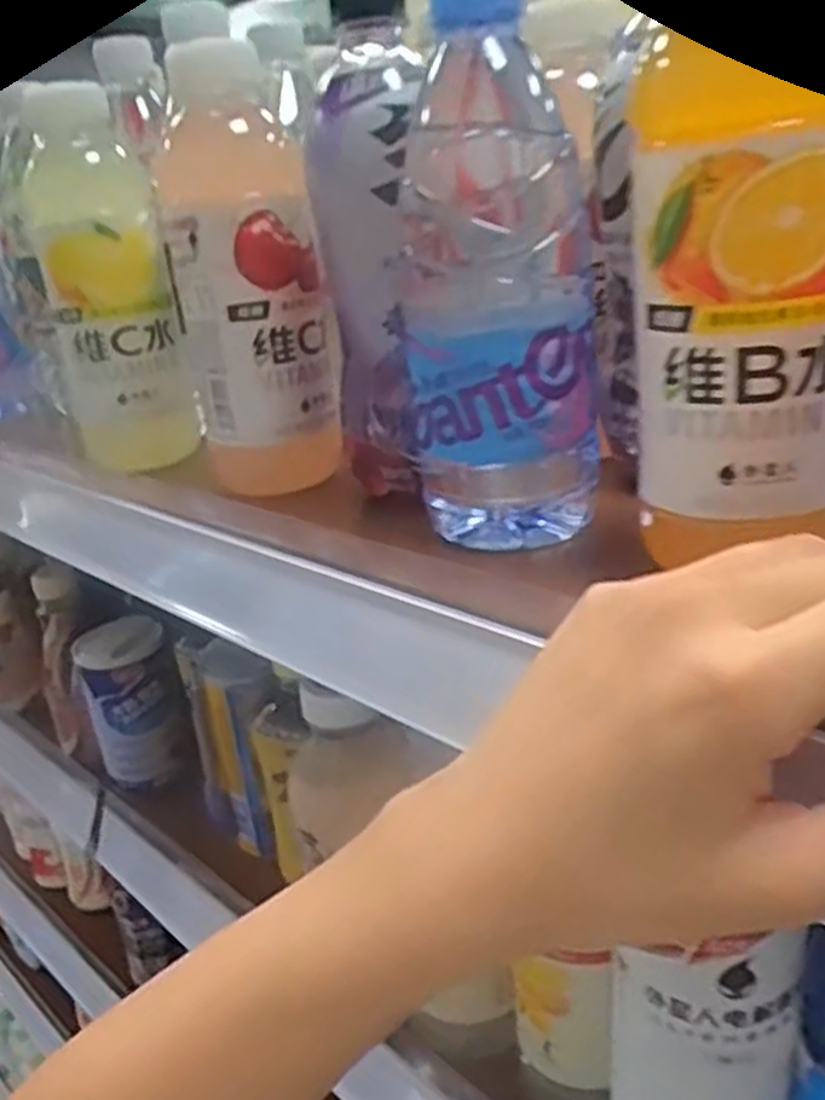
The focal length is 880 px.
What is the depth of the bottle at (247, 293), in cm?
40.8
